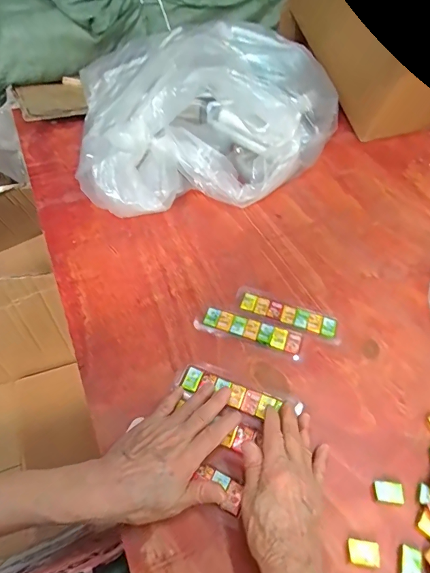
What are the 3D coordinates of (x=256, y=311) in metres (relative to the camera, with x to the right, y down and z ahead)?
(0.053, 0.031, 0.486)

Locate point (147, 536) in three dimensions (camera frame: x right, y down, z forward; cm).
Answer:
(-6.0, 22.2, 33.9)

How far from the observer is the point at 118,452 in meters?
0.351

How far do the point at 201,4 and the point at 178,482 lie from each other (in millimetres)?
892

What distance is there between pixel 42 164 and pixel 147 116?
20.3 cm

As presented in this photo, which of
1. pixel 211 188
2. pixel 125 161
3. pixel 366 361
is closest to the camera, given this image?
pixel 366 361

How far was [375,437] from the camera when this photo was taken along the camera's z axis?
401mm

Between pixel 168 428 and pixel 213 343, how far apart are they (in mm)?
124

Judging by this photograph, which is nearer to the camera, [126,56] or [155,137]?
[155,137]

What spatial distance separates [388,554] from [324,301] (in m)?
0.275

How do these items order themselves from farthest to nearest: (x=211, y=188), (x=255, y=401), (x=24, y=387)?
(x=24, y=387), (x=211, y=188), (x=255, y=401)

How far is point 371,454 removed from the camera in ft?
1.274

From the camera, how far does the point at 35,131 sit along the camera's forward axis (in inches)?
28.42

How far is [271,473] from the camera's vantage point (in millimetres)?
329

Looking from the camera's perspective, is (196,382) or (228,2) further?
(228,2)

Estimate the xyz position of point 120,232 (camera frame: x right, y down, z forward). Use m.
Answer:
(-0.141, -0.081, 0.573)

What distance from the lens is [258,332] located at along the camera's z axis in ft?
1.521

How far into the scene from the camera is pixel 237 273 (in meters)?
0.528

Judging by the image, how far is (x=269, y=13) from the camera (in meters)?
0.907

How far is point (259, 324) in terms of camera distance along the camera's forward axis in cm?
47.1

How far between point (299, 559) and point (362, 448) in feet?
0.456

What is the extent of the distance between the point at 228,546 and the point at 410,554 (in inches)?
6.25

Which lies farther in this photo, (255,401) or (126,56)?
(126,56)
